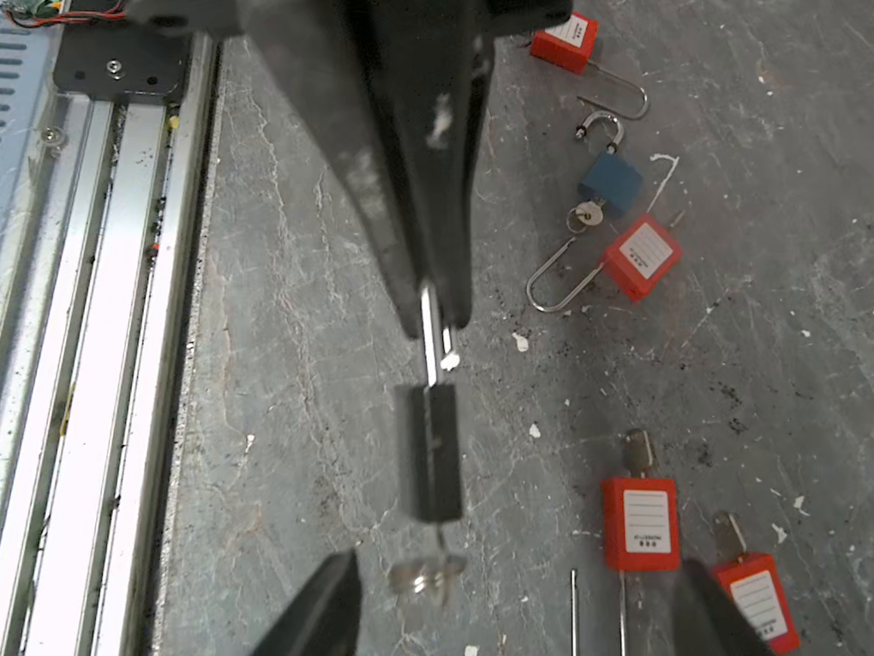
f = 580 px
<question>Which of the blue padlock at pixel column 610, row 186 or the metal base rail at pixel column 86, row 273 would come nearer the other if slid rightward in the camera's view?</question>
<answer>The metal base rail.</answer>
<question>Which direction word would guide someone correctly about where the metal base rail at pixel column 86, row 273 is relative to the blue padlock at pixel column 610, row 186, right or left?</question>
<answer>Left.</answer>
